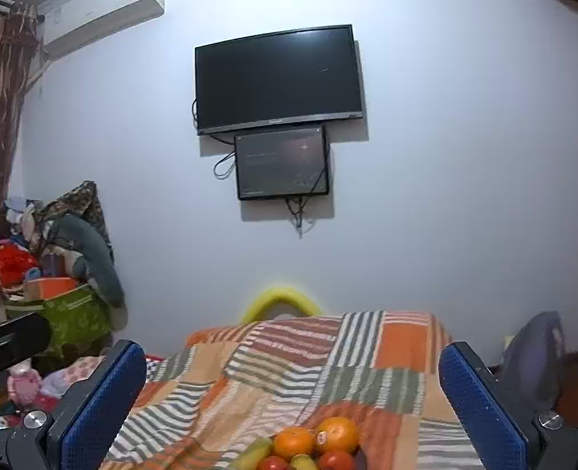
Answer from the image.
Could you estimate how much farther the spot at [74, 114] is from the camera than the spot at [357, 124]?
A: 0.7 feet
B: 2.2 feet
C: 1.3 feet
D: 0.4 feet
A
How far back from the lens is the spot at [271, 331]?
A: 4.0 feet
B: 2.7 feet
B
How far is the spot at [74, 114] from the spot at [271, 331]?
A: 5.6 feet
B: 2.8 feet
A
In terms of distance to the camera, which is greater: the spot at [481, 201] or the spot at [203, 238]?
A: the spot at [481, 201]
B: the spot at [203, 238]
B
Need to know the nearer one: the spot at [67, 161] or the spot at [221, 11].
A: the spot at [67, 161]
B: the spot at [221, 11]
B
